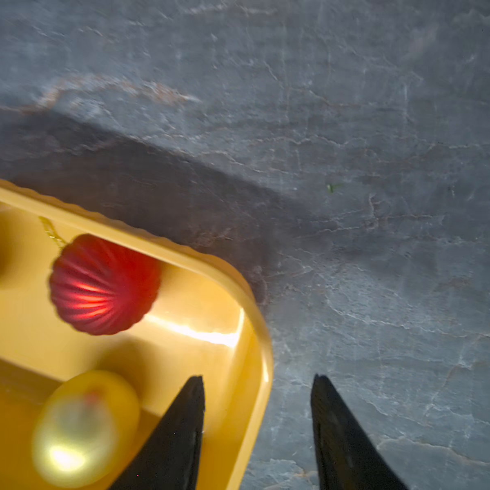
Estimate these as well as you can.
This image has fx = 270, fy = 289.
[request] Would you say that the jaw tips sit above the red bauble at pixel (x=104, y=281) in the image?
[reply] No
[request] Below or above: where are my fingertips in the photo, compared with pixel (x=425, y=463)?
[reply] Above
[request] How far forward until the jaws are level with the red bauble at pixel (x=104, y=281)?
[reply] 5 cm
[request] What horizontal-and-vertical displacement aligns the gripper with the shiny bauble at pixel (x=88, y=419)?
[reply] 10 cm left, 7 cm down
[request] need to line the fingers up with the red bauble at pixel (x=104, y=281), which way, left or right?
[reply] Left
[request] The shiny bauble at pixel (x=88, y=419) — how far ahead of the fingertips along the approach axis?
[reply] 3 cm
